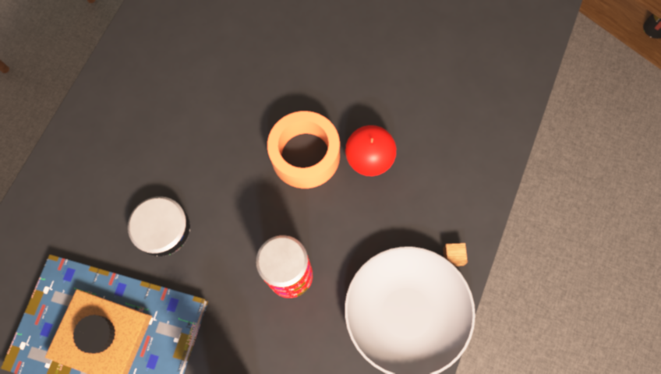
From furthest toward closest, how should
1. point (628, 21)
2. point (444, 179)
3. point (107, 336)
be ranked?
point (628, 21)
point (444, 179)
point (107, 336)

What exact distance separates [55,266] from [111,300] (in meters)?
0.100

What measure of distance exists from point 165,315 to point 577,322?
130.1 centimetres

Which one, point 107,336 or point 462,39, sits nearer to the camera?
point 107,336

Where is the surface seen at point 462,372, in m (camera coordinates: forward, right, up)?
(1.658, 0.375, -0.525)

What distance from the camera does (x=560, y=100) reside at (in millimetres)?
1905

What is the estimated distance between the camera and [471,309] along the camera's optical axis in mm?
797

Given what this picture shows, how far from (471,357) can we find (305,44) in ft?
3.596

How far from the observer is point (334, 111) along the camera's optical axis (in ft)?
3.076

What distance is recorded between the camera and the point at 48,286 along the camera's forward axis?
843 mm

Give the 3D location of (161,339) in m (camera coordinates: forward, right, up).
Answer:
(0.816, -0.236, -0.213)

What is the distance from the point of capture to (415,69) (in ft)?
3.139

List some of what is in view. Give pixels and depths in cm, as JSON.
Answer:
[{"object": "cap", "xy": [93, 334], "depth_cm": 77.8}]

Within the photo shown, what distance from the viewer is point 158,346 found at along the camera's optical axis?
0.813 metres

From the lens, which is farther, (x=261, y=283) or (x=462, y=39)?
(x=462, y=39)

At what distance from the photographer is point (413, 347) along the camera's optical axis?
2.686 feet

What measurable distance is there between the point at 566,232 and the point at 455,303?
1091 mm

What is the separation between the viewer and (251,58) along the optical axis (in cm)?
97.1
